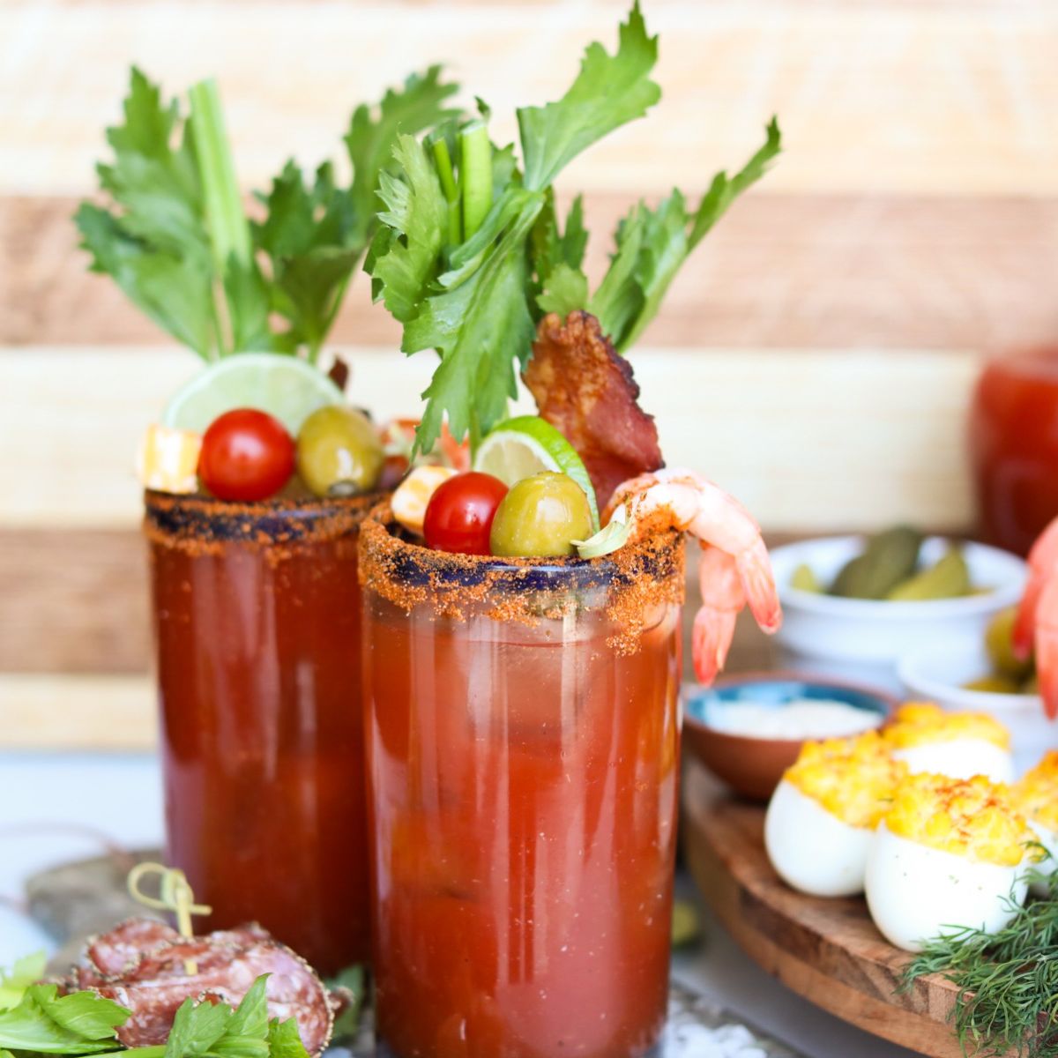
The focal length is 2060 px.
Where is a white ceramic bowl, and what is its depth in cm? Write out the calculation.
Position in the image: (883, 621)
Edge pixels: (784, 621), (1019, 596)
Apparent size = sqrt((1019 - 784)^2 + (621 - 596)^2) = 236 px
Real size ≈ 7.9 cm
Depth = focal length * real size / apparent size = 2060 * 7.9 / 236 = 69.0 cm
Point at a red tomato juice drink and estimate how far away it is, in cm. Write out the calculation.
Position in the image: (263, 712)
Edge pixels: (242, 504), (322, 970)
Apparent size = sqrt((322 - 242)^2 + (970 - 504)^2) = 473 px
Real size ≈ 13.4 cm
Depth = focal length * real size / apparent size = 2060 * 13.4 / 473 = 58.4 cm
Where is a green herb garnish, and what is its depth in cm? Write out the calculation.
Position in the image: (215, 234)
Edge pixels: (91, 254), (456, 111)
Apparent size = sqrt((456 - 91)^2 + (254 - 111)^2) = 392 px
Real size ≈ 11.8 cm
Depth = focal length * real size / apparent size = 2060 * 11.8 / 392 = 62.0 cm
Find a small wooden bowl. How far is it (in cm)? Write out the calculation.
Position in the image: (756, 752)
Edge pixels: (689, 748), (882, 691)
Apparent size = sqrt((882 - 689)^2 + (748 - 691)^2) = 201 px
Real size ≈ 6.1 cm
Depth = focal length * real size / apparent size = 2060 * 6.1 / 201 = 62.5 cm
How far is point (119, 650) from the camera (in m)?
0.836
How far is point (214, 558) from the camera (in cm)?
57.1
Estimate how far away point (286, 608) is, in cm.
57.3
